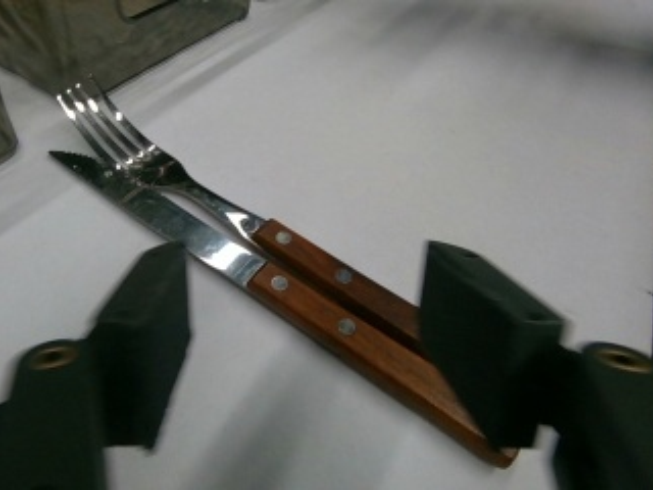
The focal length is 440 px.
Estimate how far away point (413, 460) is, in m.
0.135
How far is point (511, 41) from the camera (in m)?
0.329
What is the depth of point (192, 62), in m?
0.251
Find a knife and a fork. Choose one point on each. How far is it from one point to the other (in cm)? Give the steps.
Knife: pixel (386, 362), depth ~ 14.3 cm
Fork: pixel (133, 158), depth ~ 19.5 cm
Gap across the image ~ 12.4 cm
Depth gap = 19.5 - 14.3 = 5.2 cm
Distance = sqrt(gap across the image**2 + depth gap**2) = sqrt(12.4**2 + 5.2**2) = 13.4 cm
